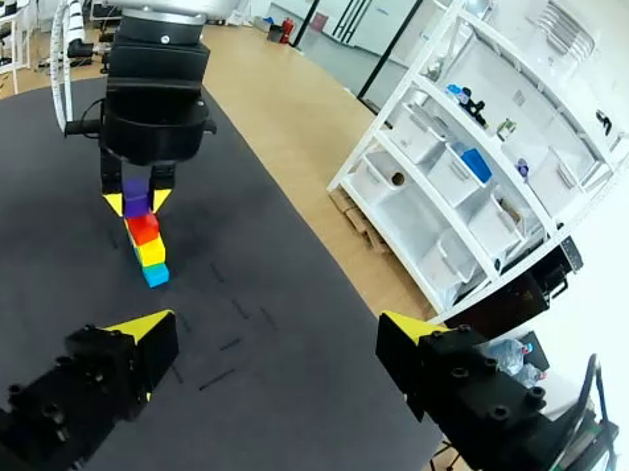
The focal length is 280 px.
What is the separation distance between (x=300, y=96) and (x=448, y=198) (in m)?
1.955

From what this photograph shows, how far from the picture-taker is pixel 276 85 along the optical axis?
8.401 ft

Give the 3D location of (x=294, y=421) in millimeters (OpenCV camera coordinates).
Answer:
(-22, 267, 333)

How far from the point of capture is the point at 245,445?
0.283m

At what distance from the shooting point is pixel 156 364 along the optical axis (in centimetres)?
8.4

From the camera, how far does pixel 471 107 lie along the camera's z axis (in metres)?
1.281

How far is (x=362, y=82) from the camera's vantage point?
3248mm

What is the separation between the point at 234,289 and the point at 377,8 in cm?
378.8

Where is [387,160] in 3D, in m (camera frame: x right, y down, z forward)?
(0.465, -0.463, 1.663)

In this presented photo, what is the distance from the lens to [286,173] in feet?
5.953

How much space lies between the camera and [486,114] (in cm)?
140.2

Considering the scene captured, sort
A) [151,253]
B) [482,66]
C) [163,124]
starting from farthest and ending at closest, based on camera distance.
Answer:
[482,66]
[151,253]
[163,124]

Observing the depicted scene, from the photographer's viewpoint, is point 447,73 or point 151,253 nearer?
point 151,253

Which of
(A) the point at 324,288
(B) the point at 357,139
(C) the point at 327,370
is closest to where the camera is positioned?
(C) the point at 327,370

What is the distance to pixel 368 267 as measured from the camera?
166.9 cm

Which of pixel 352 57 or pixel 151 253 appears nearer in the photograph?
pixel 151 253

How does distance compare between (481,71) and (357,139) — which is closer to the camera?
(481,71)

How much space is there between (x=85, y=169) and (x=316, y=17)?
419.5 centimetres

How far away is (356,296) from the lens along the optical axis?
1.683ft

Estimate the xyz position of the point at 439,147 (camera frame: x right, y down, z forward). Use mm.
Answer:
(686, -464, 1352)

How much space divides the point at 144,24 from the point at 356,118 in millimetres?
3117

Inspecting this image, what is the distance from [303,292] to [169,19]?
42.4cm

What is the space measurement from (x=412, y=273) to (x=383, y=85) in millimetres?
2641
